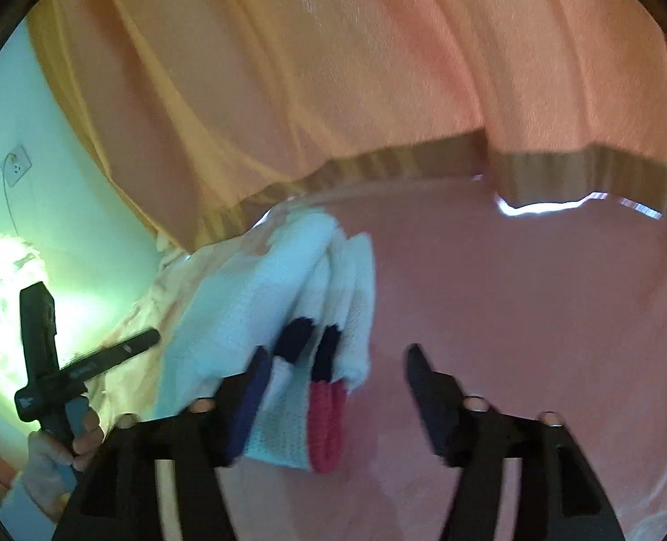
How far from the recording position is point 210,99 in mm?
328

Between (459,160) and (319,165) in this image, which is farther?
(319,165)

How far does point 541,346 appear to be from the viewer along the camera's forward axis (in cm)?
16.9

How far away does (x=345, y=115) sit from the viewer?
316 millimetres

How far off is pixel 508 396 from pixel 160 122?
60.3 cm

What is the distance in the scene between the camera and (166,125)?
37.5cm

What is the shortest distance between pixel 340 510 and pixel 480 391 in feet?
0.457

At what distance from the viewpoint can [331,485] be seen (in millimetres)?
168

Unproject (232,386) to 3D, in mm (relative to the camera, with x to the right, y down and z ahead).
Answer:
(-35, 39, 84)

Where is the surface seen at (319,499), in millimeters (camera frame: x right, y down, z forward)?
(-11, 179, 161)

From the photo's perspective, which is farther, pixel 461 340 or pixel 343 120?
pixel 343 120

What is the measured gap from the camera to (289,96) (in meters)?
0.313

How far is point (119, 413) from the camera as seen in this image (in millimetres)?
322

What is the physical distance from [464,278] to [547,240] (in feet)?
0.366

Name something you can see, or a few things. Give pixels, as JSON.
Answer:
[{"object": "wall socket", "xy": [16, 166]}, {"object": "red cuff", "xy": [328, 419]}]

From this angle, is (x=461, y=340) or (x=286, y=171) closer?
(x=461, y=340)

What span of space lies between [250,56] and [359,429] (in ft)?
1.481

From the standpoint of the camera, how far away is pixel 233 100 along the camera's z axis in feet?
1.081
